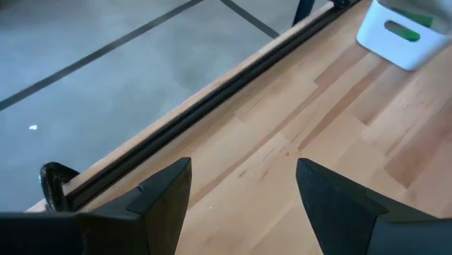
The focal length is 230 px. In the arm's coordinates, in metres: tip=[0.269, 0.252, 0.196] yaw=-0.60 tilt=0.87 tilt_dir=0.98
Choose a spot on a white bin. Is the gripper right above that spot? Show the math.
White bin: at (408, 53)
Going straight down, the gripper lands at: (238, 226)
Offset right in the picture ≈ 0.297 m
Offset up in the picture ≈ 0.267 m
Picture right, in the arm's axes = (cos(yaw), sin(yaw)) = (cos(-0.60), sin(-0.60)) = (0.825, -0.565)
Picture up, in the arm's axes = (-sin(yaw), cos(yaw)) = (0.565, 0.825)
Move = offset right * picture right + offset up * picture up = 0.297 * (0.825, -0.565) + 0.267 * (0.565, 0.825) = (0.396, 0.052) m
Target = tip + move = (0.269, 0.252) + (0.396, 0.052) = (0.665, 0.304) m
Distance to move = sqrt(0.396^2 + 0.052^2) = 0.399 m
Lined up (within 0.02 m)? 0.399 >= 0.02, so no
